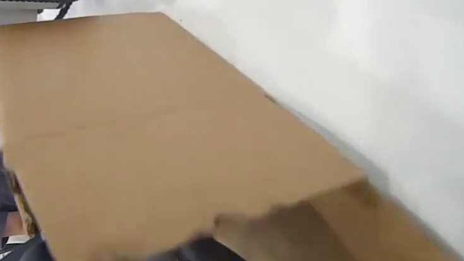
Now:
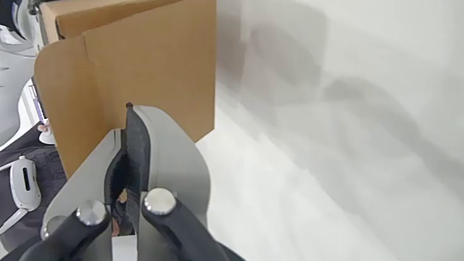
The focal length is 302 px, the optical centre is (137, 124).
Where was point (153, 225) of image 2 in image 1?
moved
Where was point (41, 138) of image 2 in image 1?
out of view
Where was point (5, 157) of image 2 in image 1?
out of view
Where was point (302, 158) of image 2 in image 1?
out of view
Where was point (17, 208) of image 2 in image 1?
out of view
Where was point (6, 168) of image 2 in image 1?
out of view
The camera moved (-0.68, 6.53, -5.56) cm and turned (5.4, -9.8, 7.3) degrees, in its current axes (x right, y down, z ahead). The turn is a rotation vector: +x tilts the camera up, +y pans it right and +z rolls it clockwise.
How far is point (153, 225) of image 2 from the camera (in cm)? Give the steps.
In image 1: it moved, so can't triangulate
Depth ~ 8.0 cm
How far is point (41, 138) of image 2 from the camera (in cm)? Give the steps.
In image 1: out of view, so can't triangulate
Depth ~ 100.0 cm
